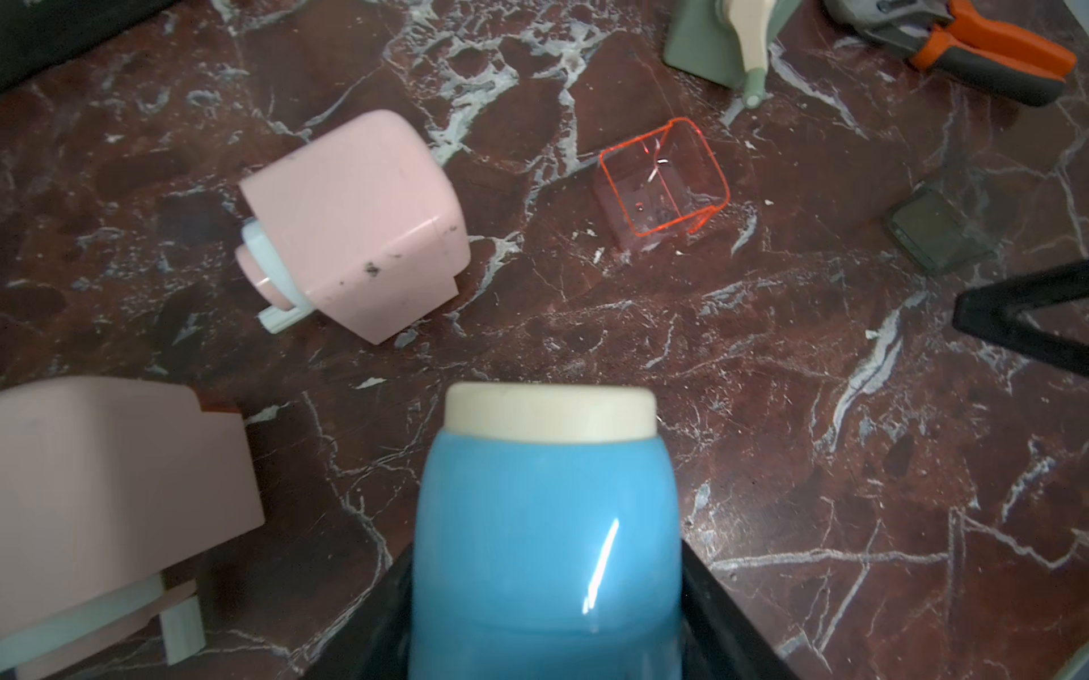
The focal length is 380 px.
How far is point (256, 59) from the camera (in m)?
0.226
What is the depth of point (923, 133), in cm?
28.1
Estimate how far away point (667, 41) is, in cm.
25.3
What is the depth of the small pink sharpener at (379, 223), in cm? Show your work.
Actual size ≈ 7.7 cm
Edge pixels: (258, 290), (451, 184)
Size in pixels = √((451 - 258)² + (290 - 184)²) = 220 px
Depth = focal length × actual size / size in pixels = 380 × 7.7 / 220 = 13.3 cm
